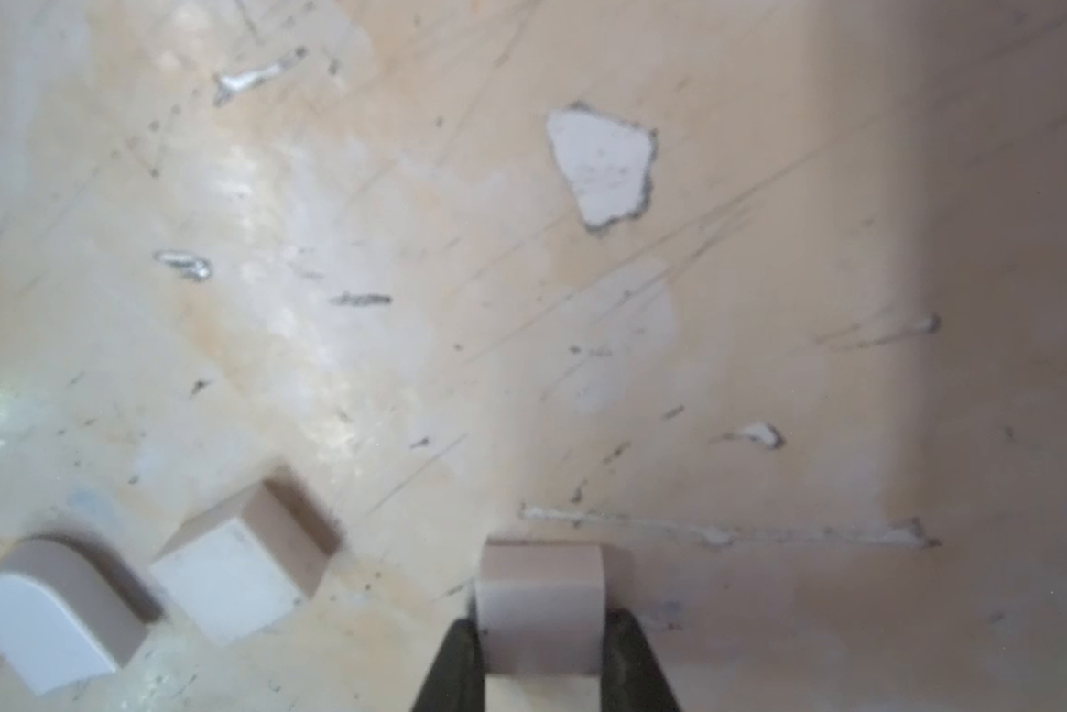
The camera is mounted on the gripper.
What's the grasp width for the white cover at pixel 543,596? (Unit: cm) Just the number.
1.8

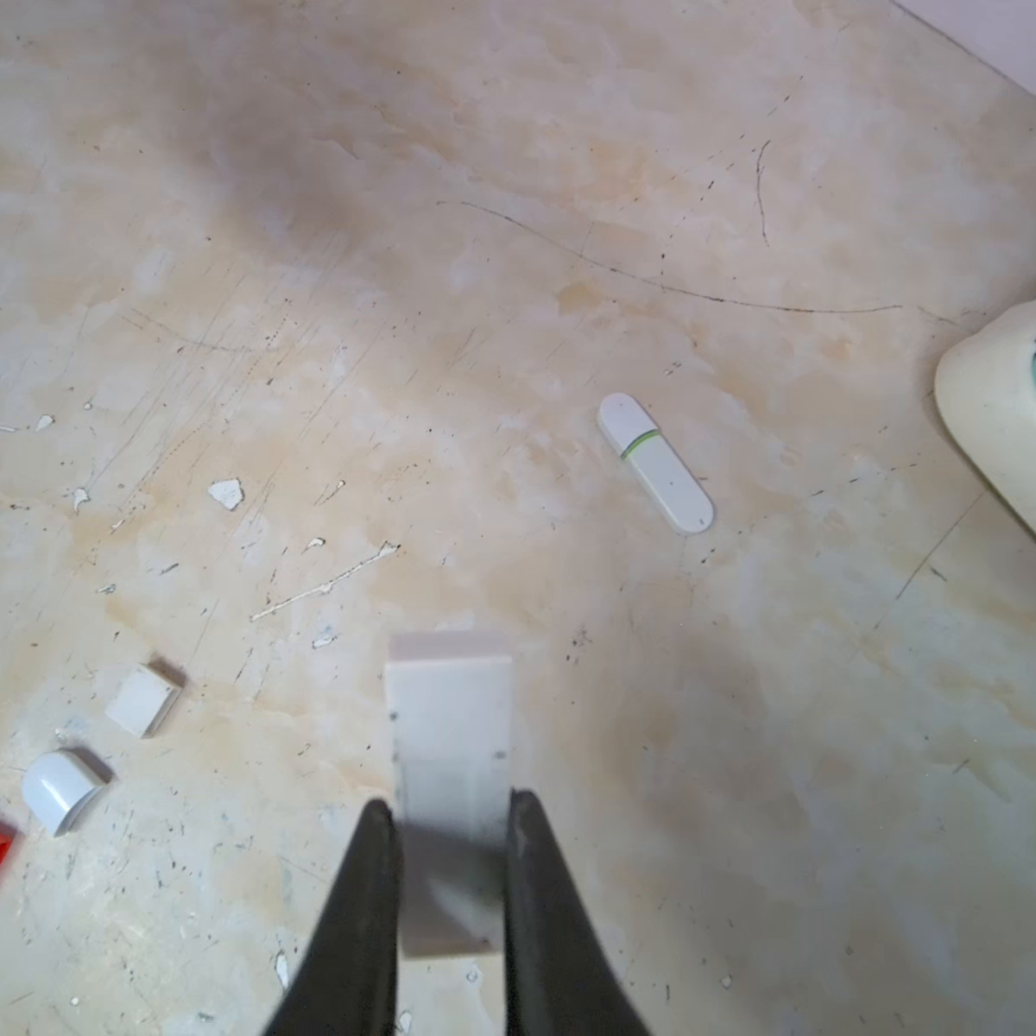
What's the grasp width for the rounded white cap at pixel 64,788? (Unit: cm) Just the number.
2.1

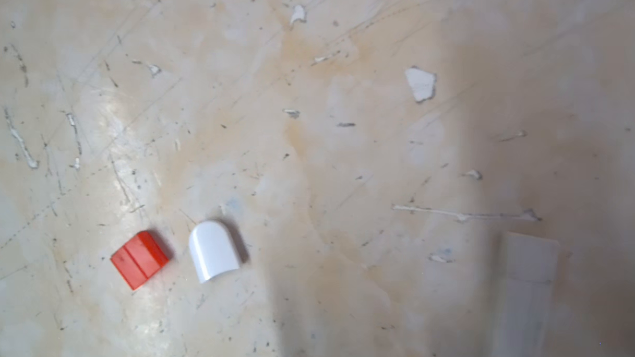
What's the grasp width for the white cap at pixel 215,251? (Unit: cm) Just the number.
1.8

